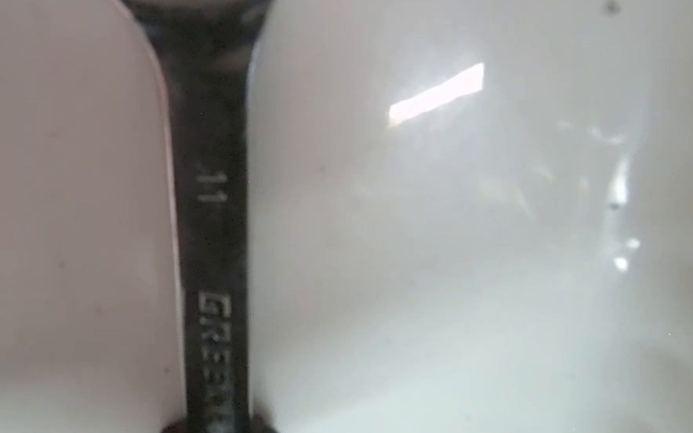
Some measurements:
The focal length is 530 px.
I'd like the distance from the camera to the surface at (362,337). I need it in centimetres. Looks like 8.7 cm.
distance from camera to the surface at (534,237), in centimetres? I'd say 8.1 cm.
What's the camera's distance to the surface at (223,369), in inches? The camera is 3.3 in from the surface at (223,369).
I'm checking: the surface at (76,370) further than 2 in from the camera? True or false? true
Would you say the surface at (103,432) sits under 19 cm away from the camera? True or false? true
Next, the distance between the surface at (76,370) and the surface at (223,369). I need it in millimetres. About 24 mm.
